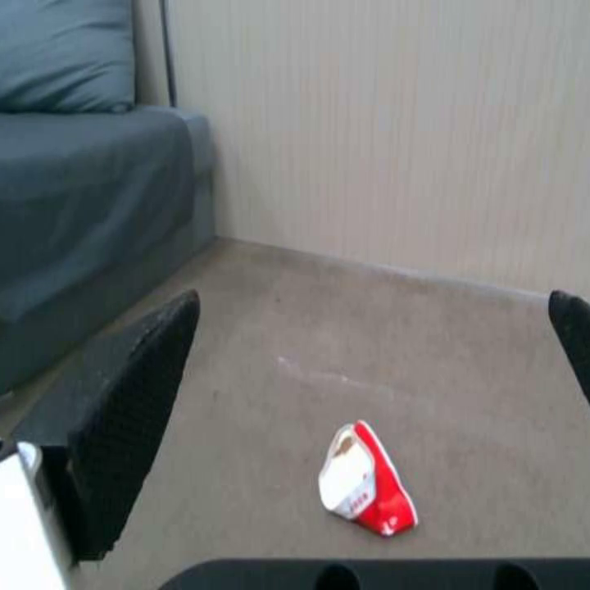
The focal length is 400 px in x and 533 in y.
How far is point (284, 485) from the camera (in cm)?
58.2
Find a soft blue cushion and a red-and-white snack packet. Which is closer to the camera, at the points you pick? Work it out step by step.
Soft blue cushion: pixel (53, 56), depth ≈ 94.2 cm
Red-and-white snack packet: pixel (359, 484), depth ≈ 54.1 cm
Comparison: 54.1 < 94.2
Answer: red-and-white snack packet
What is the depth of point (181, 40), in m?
1.107
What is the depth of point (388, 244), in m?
1.129
